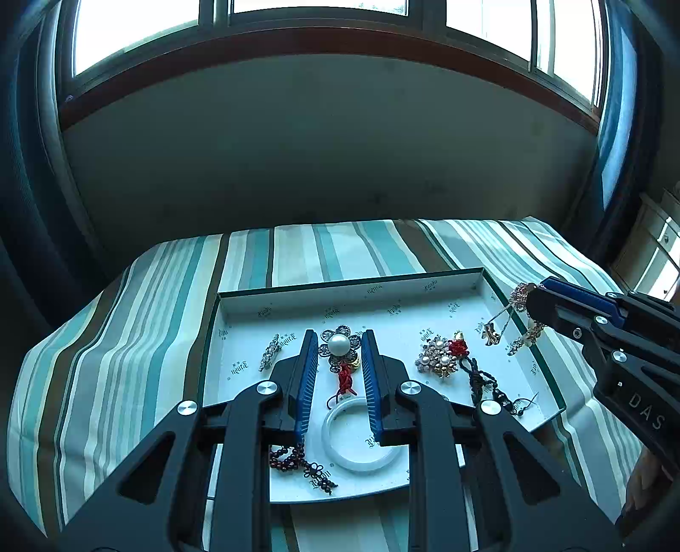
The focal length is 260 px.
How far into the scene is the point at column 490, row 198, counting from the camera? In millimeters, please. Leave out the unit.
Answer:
801
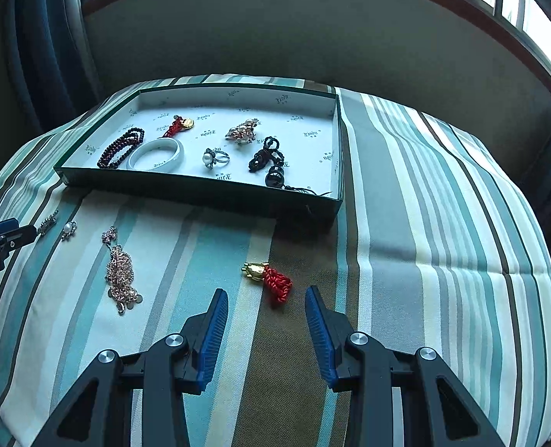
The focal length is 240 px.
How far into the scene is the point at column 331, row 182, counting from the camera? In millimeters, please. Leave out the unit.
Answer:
225
